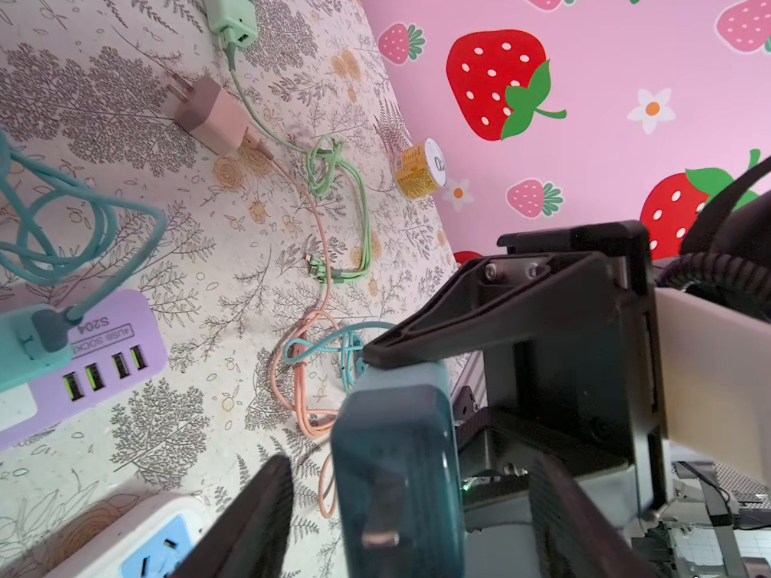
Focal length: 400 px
Discarding the one that sits lower in the picture, which of the purple power strip at [118, 327] or the white power strip at [94, 561] is kept? the purple power strip
Hit the purple power strip at [118, 327] from its right side, as seen in the image: would it move toward the picture's middle? no
